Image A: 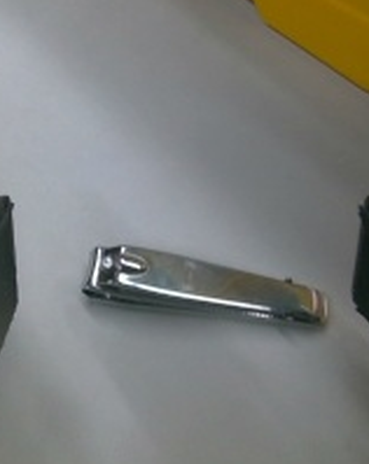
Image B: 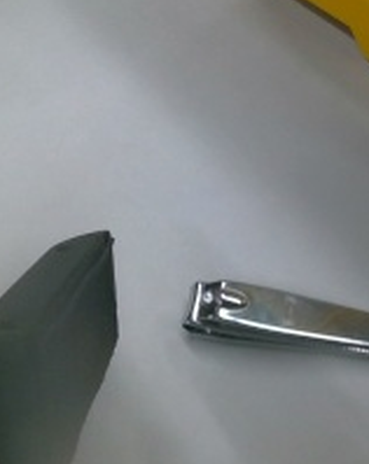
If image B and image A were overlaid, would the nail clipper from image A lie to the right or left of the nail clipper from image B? left
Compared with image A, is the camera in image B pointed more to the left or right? left
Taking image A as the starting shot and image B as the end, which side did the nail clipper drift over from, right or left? left
